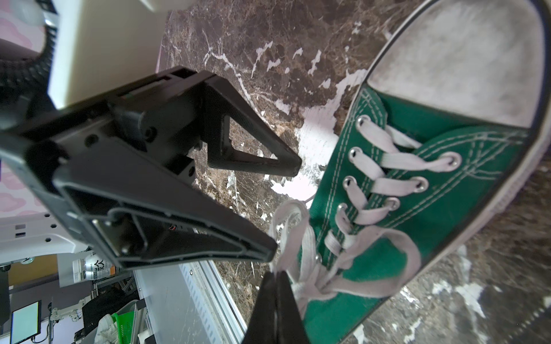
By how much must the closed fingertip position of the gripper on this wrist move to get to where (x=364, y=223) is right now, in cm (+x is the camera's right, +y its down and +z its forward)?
(5.5, -2.2, 2.1)

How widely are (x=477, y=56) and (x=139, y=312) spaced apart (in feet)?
3.110

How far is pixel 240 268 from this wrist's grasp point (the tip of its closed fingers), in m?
0.210

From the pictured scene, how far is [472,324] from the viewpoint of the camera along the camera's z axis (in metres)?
0.117

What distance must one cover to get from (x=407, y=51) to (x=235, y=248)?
126 mm

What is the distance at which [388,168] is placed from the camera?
0.111 meters

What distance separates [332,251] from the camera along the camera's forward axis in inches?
4.83

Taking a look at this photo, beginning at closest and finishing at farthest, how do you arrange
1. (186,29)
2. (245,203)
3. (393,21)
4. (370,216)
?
(370,216)
(393,21)
(245,203)
(186,29)

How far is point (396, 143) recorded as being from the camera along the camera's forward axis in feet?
0.356

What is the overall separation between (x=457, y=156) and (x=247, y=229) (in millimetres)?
104

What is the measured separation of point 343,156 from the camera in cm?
12.9

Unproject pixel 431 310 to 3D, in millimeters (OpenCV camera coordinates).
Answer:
(107, 87, 131)

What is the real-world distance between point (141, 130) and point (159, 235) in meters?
0.050

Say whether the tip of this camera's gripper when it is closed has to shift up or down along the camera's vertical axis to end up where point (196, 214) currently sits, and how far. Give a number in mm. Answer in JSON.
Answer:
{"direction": "up", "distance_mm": 36}

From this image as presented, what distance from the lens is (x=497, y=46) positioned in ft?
0.260

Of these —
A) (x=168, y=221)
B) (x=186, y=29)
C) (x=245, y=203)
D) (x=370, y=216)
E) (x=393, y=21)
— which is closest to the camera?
(x=168, y=221)

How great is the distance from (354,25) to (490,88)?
0.110 meters

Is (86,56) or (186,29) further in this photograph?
(186,29)

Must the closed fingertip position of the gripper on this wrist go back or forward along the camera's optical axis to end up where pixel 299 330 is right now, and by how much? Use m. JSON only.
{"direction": "back", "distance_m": 0.033}

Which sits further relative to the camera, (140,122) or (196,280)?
(196,280)

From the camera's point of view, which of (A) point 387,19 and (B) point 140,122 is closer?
(B) point 140,122

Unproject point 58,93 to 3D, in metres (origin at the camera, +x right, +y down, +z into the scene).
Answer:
(-0.092, -0.032, 0.082)

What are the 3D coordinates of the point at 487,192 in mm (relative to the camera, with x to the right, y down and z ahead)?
(102, 9, 92)

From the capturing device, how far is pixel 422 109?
0.097 meters

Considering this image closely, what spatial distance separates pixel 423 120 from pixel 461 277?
97 mm

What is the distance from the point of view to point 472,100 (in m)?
0.085

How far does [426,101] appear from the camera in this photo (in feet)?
0.313
